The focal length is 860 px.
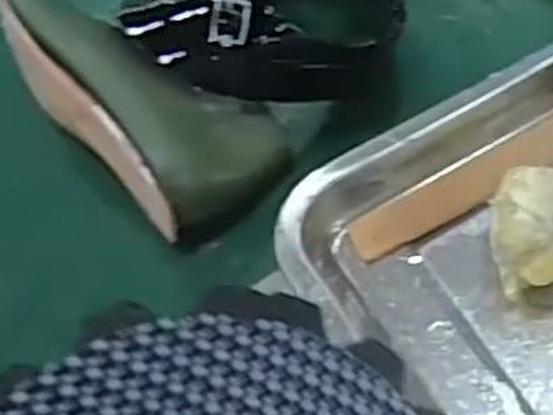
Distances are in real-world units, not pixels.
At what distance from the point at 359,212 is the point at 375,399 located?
0.20m

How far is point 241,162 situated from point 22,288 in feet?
0.42

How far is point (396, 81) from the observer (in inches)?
20.39

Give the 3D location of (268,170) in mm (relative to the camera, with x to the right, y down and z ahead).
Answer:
(-1, -20, 484)

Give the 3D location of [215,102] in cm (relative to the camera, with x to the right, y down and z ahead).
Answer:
(-2.9, -5.7, 48.8)

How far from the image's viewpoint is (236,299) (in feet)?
0.71

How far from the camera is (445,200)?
1.326 ft

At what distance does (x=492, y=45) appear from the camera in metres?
0.51

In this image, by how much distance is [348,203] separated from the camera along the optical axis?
16.02 inches

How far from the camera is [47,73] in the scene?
1.630 feet

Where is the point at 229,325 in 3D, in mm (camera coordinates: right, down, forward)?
(-10, 28, 214)

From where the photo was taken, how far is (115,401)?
205 millimetres

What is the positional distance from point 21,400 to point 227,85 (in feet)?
1.02

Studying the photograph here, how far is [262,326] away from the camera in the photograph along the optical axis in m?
0.21

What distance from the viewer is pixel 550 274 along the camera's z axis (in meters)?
0.35
